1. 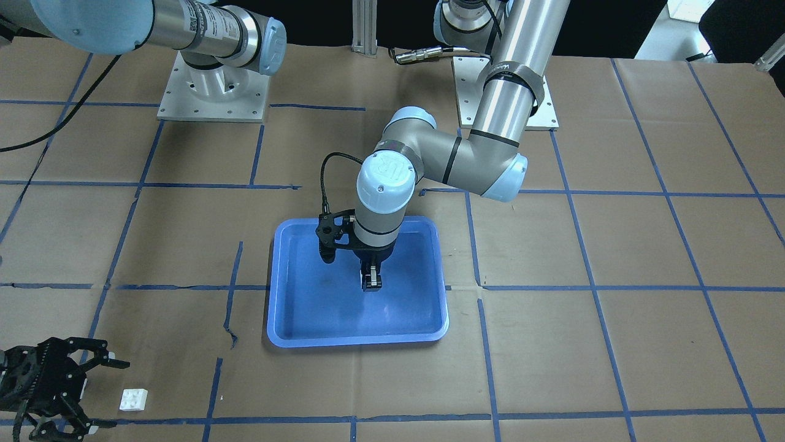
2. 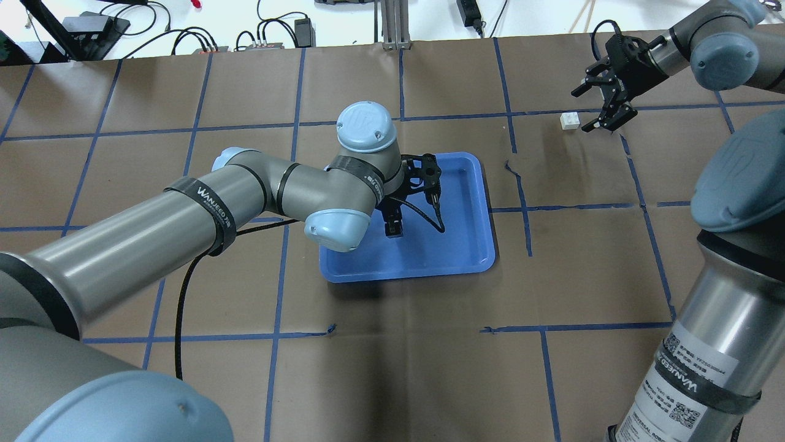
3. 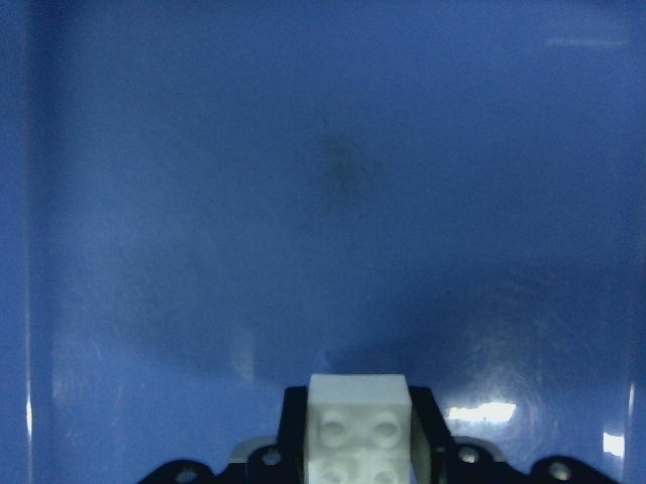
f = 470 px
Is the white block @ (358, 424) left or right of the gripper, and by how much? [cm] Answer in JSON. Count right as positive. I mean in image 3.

{"right_cm": -0.2}

